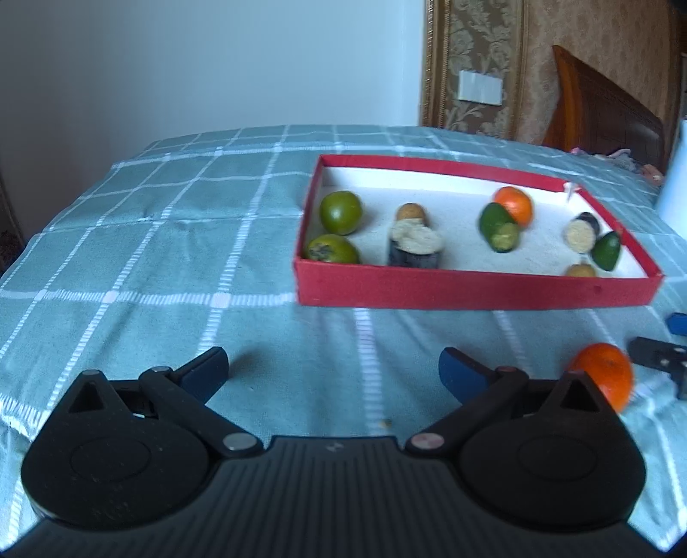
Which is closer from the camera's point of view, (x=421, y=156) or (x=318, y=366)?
(x=318, y=366)

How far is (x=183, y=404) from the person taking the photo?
0.235 feet

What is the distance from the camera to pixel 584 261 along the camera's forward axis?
23.1 cm

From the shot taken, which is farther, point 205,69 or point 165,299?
point 205,69

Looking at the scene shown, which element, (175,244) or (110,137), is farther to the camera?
(110,137)

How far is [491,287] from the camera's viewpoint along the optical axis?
0.552 ft

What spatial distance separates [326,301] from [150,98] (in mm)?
751

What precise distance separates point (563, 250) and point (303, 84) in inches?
27.87

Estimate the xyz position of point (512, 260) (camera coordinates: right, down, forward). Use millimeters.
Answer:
(143, -9, 228)

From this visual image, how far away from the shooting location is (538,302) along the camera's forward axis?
0.177 meters

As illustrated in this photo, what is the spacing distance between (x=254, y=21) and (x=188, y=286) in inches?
28.02

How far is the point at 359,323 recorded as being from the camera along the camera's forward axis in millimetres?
179

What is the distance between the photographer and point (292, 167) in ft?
1.234

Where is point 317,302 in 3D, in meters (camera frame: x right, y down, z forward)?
(-0.010, 0.018, 0.186)

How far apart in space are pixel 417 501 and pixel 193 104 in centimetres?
83.7

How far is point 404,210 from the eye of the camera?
0.234 m

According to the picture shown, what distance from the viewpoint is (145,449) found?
0.163ft

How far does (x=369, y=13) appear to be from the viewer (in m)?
0.622

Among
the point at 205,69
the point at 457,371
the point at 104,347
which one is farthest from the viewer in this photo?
the point at 205,69

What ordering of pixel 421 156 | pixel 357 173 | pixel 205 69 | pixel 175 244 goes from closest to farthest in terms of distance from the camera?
1. pixel 175 244
2. pixel 357 173
3. pixel 421 156
4. pixel 205 69

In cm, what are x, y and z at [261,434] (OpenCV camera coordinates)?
(-3.1, 7.1, 12.5)

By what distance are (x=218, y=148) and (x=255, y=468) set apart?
0.472m

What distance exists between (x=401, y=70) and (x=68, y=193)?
989 millimetres
